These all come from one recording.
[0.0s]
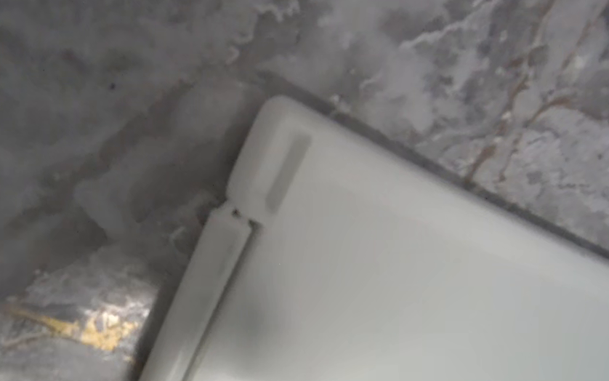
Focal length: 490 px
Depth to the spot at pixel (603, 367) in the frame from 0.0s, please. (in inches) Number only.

6.8

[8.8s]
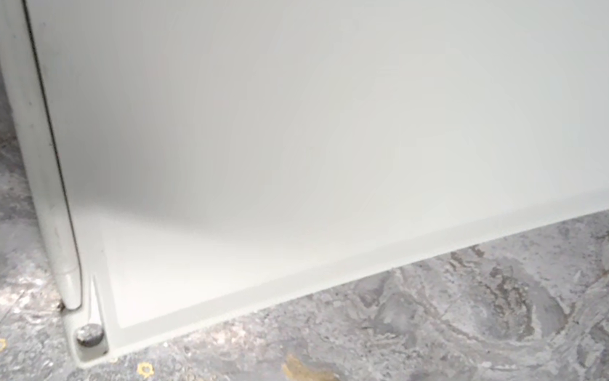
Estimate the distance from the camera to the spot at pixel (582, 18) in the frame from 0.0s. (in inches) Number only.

4.7

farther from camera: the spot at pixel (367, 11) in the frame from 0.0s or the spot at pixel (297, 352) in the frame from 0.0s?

spot at pixel (297, 352) in the frame from 0.0s

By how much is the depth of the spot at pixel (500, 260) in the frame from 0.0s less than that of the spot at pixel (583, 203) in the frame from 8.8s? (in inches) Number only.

3.2

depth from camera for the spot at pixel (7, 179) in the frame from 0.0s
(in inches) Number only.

2.8

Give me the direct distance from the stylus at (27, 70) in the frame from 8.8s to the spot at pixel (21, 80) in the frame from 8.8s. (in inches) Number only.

0.1

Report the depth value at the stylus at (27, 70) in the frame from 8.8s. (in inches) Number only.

4.2

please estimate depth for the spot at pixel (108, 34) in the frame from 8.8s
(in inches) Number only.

4.5

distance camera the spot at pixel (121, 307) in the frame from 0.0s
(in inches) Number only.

3.5

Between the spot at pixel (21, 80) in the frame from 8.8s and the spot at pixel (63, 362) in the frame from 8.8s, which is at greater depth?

spot at pixel (63, 362) in the frame from 8.8s

